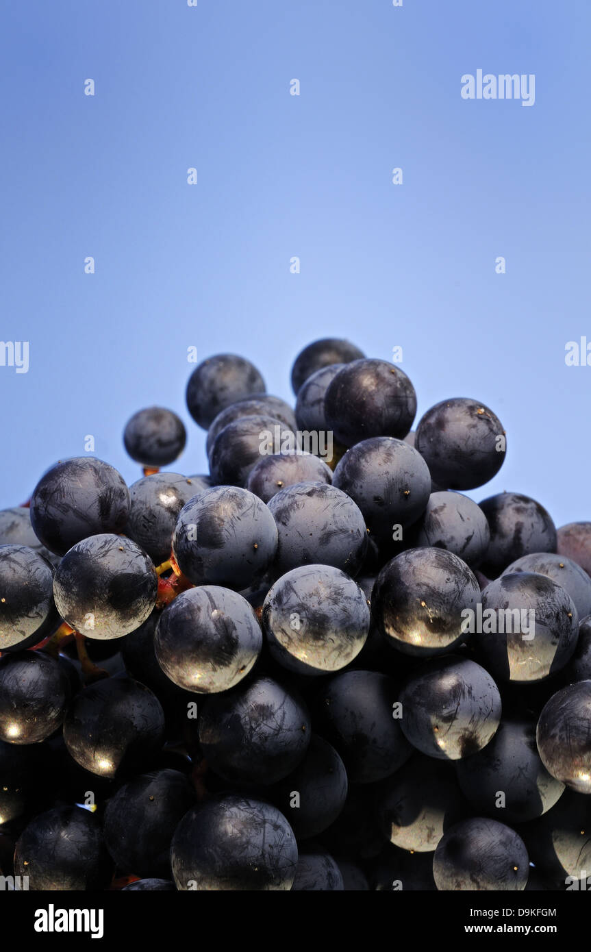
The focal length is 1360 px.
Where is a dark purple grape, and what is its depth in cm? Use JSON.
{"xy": [234, 847], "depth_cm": 15.9}
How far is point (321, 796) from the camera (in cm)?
17.2
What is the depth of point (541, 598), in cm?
17.7
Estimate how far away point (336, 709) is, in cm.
17.8
